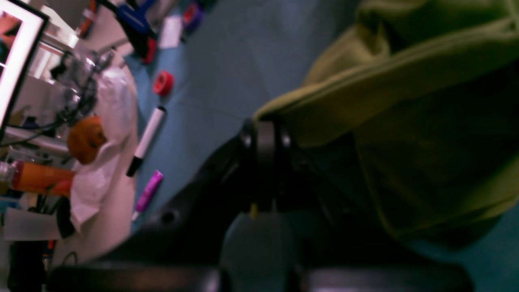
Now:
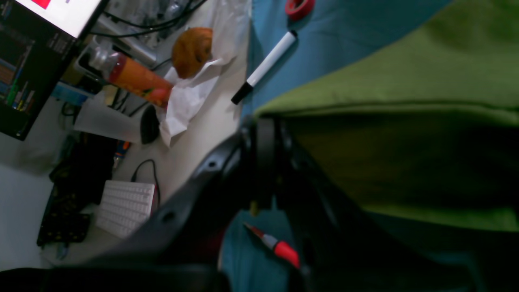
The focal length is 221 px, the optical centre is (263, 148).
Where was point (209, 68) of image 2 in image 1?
[106, 150]
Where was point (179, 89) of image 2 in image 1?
[81, 176]
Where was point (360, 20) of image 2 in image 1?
[199, 90]
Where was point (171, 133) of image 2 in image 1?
[79, 220]
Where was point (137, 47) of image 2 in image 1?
[46, 143]
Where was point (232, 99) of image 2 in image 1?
[127, 174]
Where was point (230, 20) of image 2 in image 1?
[108, 109]
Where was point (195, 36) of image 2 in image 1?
[86, 126]
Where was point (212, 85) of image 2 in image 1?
[115, 163]
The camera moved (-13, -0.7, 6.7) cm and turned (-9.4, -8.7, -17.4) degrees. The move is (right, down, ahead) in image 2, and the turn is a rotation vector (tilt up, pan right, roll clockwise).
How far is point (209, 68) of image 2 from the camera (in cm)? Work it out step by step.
In image 1: (106, 150)
Lens distortion: small
Corrected for the turn = (106, 150) rotated by (9.4, 8.7, 17.4) degrees = (159, 76)
Disparity in x = 159 - 209 = -50 px
Pixels from centre = 159 - 263 = -104 px
Depth = (focal length · move right - pixels from centre · move ahead) / disparity = (221 · (-13) - (-104) · 6.7) / (-50) = (-2873 - (-696.8)) / (-50) = -2176.2 / (-50) = 43.5 cm
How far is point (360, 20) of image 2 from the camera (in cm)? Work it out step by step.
In image 1: (199, 90)
Lens distortion: small
Corrected for the turn = (199, 90) rotated by (9.4, 8.7, 17.4) degrees = (257, 39)
Disparity in x = 257 - 360 = -103 px
Pixels from centre = 257 - 263 = -6 px
Depth = (focal length · move right - pixels from centre · move ahead) / disparity = (221 · (-13) - (-6) · 6.7) / (-103) = (-2873 - (-40.2)) / (-103) = -2832.8 / (-103) = 27.5 cm
